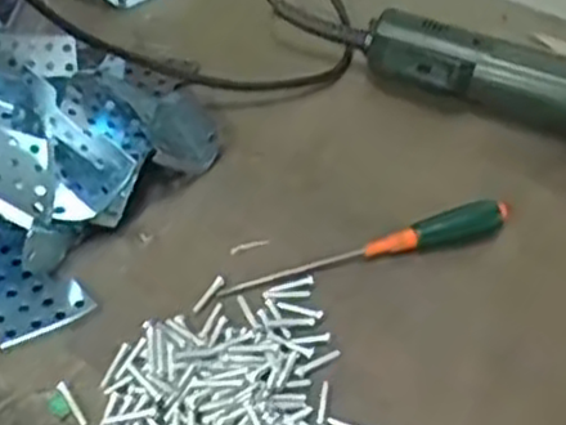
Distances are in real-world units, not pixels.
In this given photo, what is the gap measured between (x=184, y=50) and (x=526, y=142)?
215mm

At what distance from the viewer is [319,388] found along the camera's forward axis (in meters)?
0.372

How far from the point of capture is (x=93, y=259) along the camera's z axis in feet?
1.376

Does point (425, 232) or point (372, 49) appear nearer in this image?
point (425, 232)

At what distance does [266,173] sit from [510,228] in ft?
0.433

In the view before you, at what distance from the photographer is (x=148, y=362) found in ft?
1.229

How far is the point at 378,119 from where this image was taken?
0.498 m

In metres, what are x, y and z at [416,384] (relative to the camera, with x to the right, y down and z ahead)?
(0.058, 0.075, 0.376)

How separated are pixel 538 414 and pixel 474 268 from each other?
79mm

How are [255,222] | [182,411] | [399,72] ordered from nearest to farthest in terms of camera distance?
[182,411] < [255,222] < [399,72]

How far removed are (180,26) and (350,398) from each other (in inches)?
10.98

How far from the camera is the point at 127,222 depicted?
43.8 centimetres

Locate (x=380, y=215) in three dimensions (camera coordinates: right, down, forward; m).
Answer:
(0.051, 0.002, 0.450)

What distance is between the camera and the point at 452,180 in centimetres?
46.3

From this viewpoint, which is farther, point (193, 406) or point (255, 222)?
point (255, 222)

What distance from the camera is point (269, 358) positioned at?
0.376 meters

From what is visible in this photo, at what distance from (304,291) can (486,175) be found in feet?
0.418

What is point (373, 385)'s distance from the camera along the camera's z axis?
1.230 ft

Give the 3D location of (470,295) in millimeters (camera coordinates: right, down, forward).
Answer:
(89, 39, 405)

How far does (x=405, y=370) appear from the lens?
14.94 inches

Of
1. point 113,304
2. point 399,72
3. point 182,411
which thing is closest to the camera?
point 182,411

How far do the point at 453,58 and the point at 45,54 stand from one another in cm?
22.9
